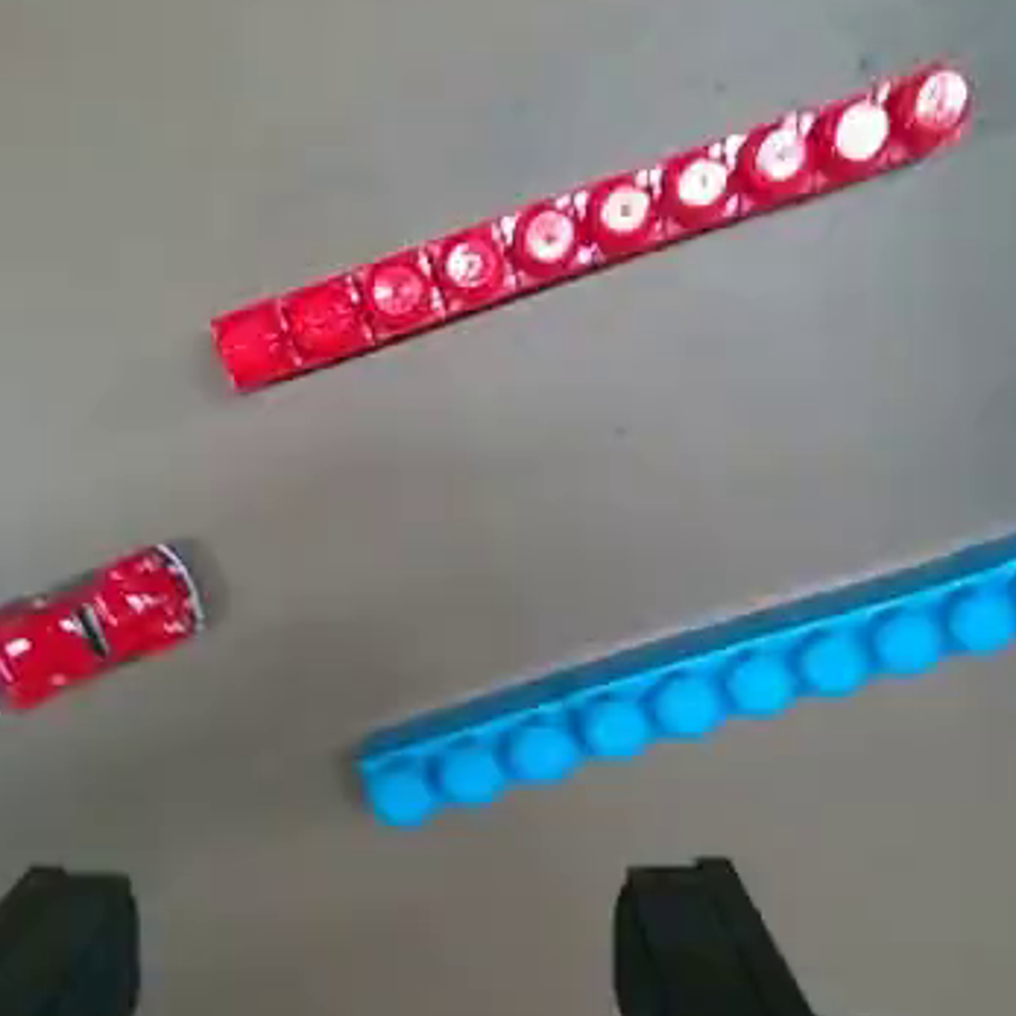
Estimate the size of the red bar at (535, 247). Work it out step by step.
True size ~ 30.6 cm
Edges: (220, 356), (970, 97)
Size in the image = sqrt((970 - 220)**2 + (356 - 97)**2) = 793 px
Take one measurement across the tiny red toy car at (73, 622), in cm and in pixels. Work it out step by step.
True size ~ 4.1 cm
Edges: (58, 588), (96, 674)
Size in the image = sqrt((96 - 58)**2 + (674 - 588)**2) = 94 px
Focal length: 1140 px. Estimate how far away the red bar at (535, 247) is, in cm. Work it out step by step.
Distance = focal length * true size / size in the image = 1140 * 30.6 / 793 = 44.0 cm
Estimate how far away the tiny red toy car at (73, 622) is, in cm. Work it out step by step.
Distance = focal length * true size / size in the image = 1140 * 4.1 / 94 = 49.7 cm
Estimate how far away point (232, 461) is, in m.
0.510
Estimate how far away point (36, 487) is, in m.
0.515
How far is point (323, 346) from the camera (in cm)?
45.6
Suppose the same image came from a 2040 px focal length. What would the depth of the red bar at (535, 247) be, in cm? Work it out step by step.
Distance = focal length * true size / size in the image = 2040 * 30.6 / 793 = 78.7 cm
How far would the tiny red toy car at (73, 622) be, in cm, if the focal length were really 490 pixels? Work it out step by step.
Distance = focal length * true size / size in the image = 490 * 4.1 / 94 = 21.4 cm
